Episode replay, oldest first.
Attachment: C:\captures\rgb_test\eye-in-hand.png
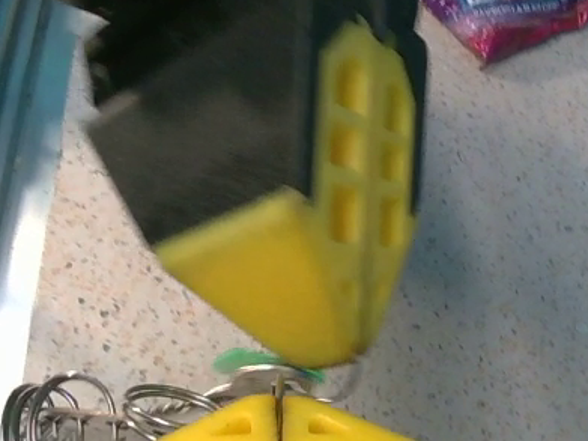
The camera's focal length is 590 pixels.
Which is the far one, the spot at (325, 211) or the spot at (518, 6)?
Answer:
The spot at (518, 6).
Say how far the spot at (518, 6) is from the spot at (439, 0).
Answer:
55mm.
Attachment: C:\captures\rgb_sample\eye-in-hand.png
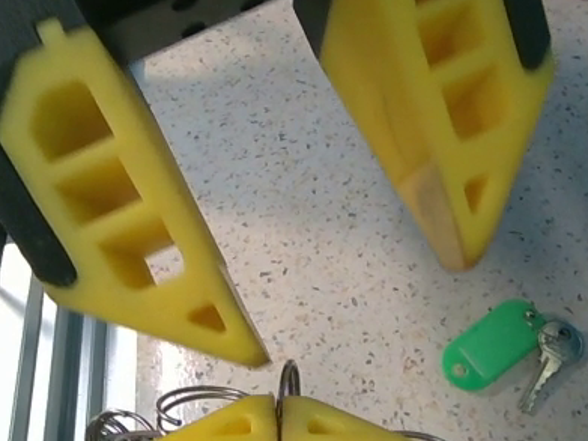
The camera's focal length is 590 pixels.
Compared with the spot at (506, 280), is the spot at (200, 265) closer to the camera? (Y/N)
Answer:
Y.
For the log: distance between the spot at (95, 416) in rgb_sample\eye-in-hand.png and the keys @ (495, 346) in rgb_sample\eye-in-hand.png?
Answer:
185mm.
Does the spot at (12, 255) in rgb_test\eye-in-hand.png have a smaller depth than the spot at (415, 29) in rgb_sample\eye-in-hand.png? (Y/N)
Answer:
N.
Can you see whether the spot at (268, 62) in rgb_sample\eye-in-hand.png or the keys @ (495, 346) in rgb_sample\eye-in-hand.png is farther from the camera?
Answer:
The spot at (268, 62) in rgb_sample\eye-in-hand.png.
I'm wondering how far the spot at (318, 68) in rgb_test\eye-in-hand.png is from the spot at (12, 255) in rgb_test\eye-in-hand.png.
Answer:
240mm.
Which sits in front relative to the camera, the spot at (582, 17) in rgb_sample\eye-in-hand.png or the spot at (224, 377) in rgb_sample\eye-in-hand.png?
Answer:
The spot at (224, 377) in rgb_sample\eye-in-hand.png.
